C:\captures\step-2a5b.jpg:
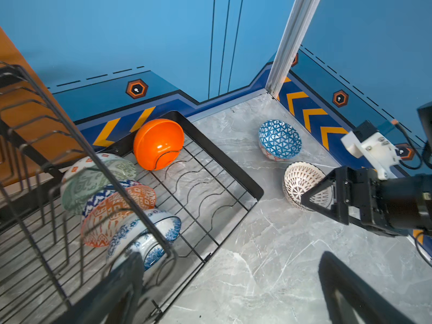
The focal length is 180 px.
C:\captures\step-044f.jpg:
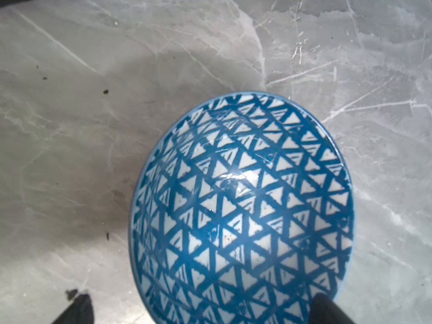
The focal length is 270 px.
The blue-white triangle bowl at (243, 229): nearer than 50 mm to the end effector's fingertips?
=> No.
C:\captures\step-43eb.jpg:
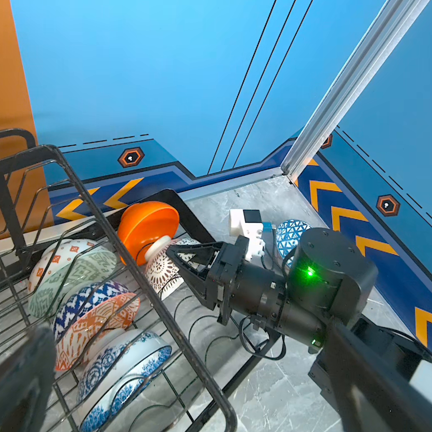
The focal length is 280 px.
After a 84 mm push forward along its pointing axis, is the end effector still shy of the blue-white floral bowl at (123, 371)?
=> Yes.
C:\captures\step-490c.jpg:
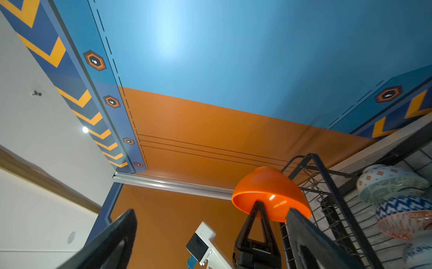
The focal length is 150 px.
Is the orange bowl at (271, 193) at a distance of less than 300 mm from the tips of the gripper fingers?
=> Yes.
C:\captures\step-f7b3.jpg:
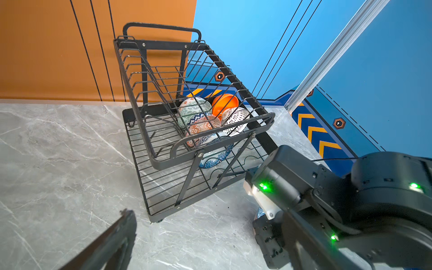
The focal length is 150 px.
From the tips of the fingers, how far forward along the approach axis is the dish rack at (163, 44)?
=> 323 mm.
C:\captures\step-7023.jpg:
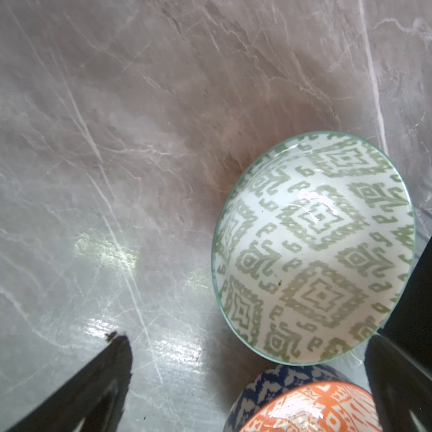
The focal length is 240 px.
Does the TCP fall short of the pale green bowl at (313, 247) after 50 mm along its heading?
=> Yes.
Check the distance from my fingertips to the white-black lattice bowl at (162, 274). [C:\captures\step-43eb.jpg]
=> 296 mm.
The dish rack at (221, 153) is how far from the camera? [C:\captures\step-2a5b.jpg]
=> 404 mm.
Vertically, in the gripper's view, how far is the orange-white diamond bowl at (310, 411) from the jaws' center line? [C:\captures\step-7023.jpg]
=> 135 mm down.
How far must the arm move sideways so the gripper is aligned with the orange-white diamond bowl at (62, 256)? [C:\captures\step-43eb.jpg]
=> 156 mm left.
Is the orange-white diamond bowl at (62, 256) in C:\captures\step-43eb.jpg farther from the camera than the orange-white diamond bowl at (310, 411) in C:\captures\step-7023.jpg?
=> Yes.
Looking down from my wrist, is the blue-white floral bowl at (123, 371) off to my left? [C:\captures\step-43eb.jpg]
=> Yes.
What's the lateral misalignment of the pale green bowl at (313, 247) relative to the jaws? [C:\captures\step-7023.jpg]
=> 49 mm right.
